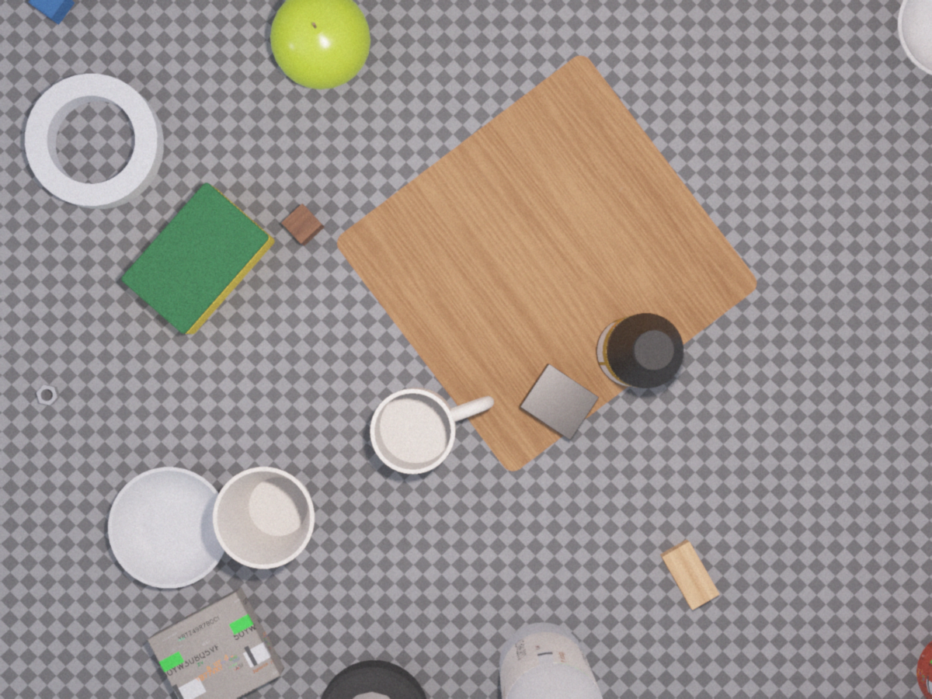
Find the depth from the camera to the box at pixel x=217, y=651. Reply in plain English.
Looking through the camera, the box at pixel x=217, y=651 is about 42.9 inches away.
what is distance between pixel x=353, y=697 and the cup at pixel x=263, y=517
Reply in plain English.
The cup at pixel x=263, y=517 lies at a distance from pixel x=353, y=697 of about 6.8 inches.
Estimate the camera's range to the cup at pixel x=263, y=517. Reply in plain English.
The distance from the camera to the cup at pixel x=263, y=517 is 43.9 inches.
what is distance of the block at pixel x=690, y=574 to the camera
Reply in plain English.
The camera sees the block at pixel x=690, y=574 at a depth of 43.5 inches.
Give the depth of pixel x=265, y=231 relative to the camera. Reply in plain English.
Seen from the camera, pixel x=265, y=231 lies at a depth of 43.3 inches.
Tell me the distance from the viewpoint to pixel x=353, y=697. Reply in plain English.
In camera coordinates, pixel x=353, y=697 has a depth of 42.6 inches.
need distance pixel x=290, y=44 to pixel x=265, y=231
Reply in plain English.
Between pixel x=290, y=44 and pixel x=265, y=231, the distance is 6.3 inches.
